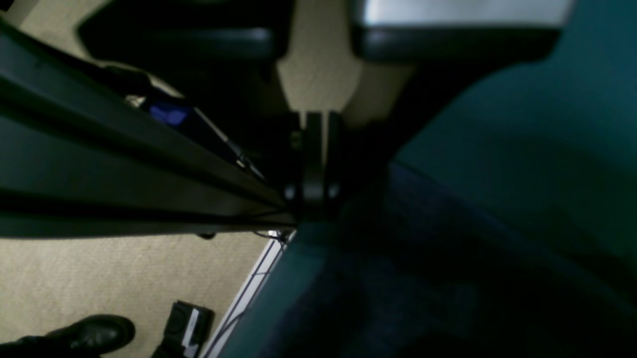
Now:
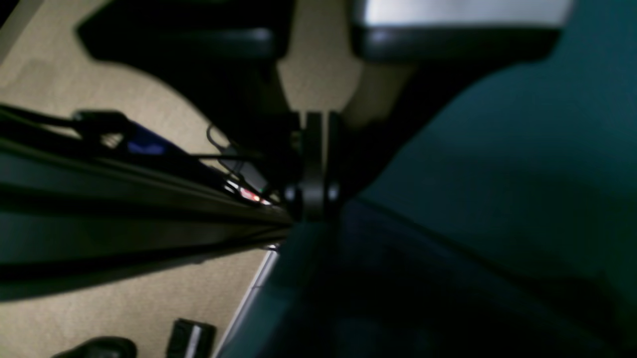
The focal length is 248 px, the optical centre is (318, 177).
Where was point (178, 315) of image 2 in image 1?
[177, 297]
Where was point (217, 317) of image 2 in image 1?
[215, 302]
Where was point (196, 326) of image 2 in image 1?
[194, 309]
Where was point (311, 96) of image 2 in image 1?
[321, 88]
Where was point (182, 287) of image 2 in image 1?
[183, 269]
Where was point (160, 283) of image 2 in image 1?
[162, 265]
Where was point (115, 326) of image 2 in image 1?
[114, 305]
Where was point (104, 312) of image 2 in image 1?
[104, 290]
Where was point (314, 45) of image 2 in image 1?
[328, 37]
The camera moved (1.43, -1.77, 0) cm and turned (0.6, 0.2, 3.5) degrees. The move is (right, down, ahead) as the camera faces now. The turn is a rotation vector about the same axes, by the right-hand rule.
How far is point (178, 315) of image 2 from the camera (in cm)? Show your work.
Match in image 1: (177, 297)
Lens distortion: too large to triangulate
Estimated depth ≈ 85.4 cm
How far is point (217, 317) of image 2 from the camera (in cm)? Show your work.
Match in image 1: (215, 302)
Lens distortion: too large to triangulate
Estimated depth ≈ 85.2 cm
